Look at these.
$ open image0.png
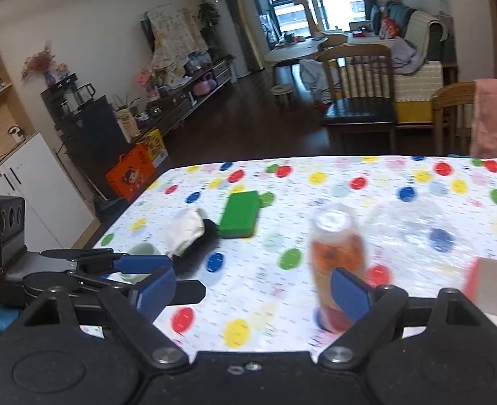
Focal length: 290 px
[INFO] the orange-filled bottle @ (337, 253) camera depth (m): 0.263
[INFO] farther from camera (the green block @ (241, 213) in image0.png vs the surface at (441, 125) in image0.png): surface at (441, 125) in image0.png
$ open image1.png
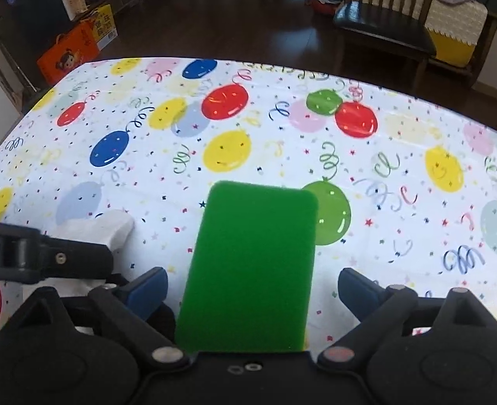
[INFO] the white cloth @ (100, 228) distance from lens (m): 0.189
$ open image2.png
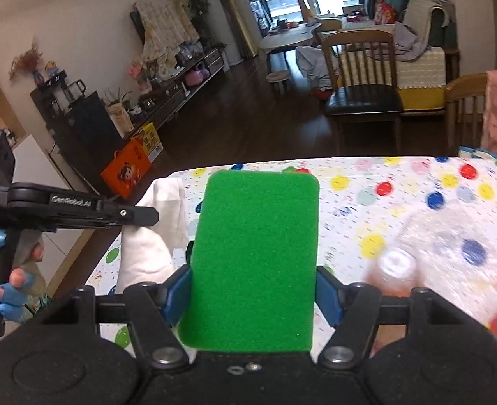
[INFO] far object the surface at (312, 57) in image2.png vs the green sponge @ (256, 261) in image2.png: surface at (312, 57) in image2.png
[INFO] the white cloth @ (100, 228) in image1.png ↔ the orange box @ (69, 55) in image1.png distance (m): 2.054
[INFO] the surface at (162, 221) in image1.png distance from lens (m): 0.206
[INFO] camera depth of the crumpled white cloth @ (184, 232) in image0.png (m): 0.527
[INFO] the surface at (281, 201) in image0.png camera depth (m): 0.595
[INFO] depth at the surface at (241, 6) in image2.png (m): 3.945
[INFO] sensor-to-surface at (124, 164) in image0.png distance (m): 2.372
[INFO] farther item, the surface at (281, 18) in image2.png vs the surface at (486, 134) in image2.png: surface at (281, 18) in image2.png
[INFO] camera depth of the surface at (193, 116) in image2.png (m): 3.220
